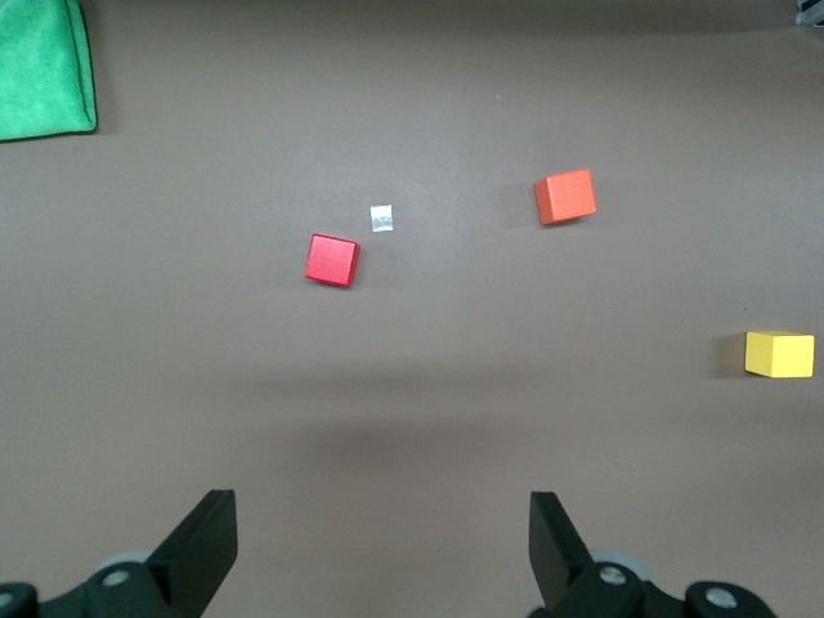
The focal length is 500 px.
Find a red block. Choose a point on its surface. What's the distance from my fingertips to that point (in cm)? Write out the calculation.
Where the fingertips would meet: at (384, 503), depth ≈ 16.4 cm
Red block: at (564, 196), depth ≈ 54.8 cm
Ahead = object depth - fingertip depth = 54.8 - 16.4 = 38.4 cm
Right of the fingertips ≈ 17.4 cm
Down from the fingertips ≈ -19.3 cm
Distance = √(ahead² + right² + down²) = √(38.4² + 17.4² + (-19.3)²) = 46.4 cm
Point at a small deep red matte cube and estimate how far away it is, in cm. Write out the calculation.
Pixel: (332, 256)
Opposite edges: (307, 255), (355, 265)
Apparent size = √((355 - 307)² + (265 - 255)²) = 49 px
Physical size ≈ 5.3 cm
Depth = focal length × physical size / apparent size = 500 × 5.3 / 49 = 54.1 cm
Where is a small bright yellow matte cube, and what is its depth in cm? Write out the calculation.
Pixel: (777, 354)
Opposite edges: (779, 331), (779, 376)
Apparent size = 376 - 331 = 45 px
Physical size ≈ 5.3 cm
Depth = focal length × physical size / apparent size = 500 × 5.3 / 45 = 58.9 cm
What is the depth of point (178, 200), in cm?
57.5
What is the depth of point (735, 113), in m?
0.60
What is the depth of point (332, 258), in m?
0.54
